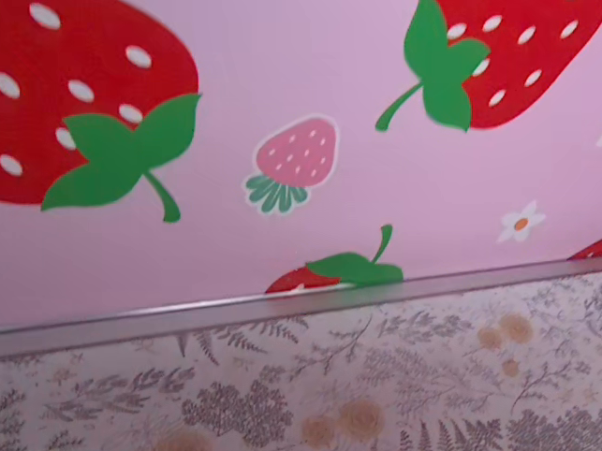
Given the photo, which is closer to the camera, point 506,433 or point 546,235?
point 506,433

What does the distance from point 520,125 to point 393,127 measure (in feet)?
0.437

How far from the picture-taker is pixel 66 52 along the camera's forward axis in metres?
0.461

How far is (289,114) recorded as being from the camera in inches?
20.70

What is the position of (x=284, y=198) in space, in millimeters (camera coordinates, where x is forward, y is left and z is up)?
(581, 8, 18)

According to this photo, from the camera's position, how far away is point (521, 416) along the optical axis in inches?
22.90

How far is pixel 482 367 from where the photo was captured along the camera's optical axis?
0.617 meters

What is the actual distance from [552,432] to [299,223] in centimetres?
31.1

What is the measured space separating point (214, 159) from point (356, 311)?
0.198 metres

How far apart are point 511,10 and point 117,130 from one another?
29.9cm

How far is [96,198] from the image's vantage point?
538 millimetres

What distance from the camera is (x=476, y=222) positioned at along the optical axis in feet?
2.202

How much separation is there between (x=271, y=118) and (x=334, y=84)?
2.11 inches

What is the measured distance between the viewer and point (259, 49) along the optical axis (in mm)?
484

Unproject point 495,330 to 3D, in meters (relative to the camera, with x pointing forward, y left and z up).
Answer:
(0.651, -0.207, -0.105)

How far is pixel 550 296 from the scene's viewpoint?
2.298 ft

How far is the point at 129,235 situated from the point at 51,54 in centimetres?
15.0

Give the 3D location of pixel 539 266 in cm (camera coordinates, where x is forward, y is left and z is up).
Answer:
(74.8, -29.4, -4.4)

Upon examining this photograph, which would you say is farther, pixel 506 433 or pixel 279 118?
pixel 506 433

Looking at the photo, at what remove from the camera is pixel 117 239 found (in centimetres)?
56.7

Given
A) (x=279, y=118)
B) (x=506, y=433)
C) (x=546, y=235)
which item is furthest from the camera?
(x=546, y=235)

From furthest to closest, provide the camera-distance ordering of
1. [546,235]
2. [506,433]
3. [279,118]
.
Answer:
[546,235] > [506,433] > [279,118]

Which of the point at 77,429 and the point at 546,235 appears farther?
the point at 546,235
